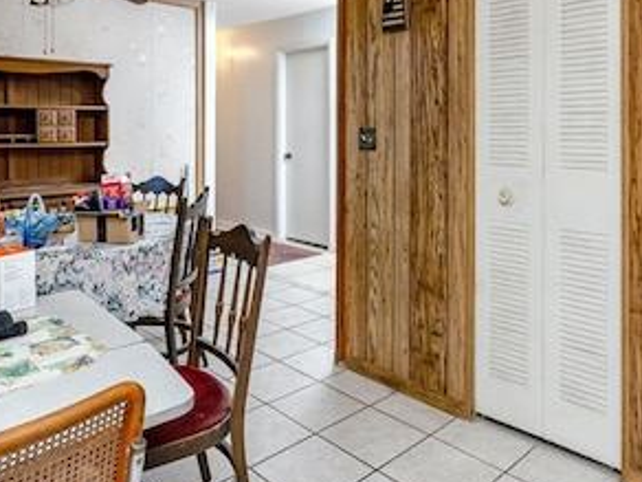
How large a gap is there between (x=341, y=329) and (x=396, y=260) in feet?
1.85

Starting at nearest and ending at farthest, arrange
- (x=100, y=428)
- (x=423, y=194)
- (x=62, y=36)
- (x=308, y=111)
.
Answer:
(x=100, y=428)
(x=423, y=194)
(x=62, y=36)
(x=308, y=111)

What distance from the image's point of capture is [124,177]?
16.3ft

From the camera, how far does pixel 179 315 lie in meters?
2.97

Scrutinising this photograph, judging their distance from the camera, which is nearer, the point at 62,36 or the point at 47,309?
the point at 47,309

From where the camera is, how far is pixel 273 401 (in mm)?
2883

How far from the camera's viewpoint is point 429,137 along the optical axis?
8.82ft

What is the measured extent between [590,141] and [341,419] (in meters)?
1.63

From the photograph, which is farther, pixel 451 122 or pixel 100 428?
pixel 451 122

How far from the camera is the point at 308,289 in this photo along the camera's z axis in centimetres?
478

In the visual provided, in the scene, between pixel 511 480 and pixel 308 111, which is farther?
pixel 308 111

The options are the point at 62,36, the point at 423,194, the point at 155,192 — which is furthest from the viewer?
the point at 62,36

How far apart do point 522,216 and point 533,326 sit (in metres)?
0.47

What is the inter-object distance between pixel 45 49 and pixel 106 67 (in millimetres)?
517

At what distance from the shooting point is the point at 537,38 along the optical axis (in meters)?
2.27

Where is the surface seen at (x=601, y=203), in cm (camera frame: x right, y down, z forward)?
(108, -16, 220)

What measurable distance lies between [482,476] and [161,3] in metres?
4.91

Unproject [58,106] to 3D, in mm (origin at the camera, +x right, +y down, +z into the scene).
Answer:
(-2333, -1213, 4929)

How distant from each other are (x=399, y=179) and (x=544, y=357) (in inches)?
41.1

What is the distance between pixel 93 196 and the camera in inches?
136

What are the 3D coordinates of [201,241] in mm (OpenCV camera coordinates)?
(-445, -13, 2123)

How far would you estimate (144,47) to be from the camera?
209 inches

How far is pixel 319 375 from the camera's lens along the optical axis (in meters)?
3.19
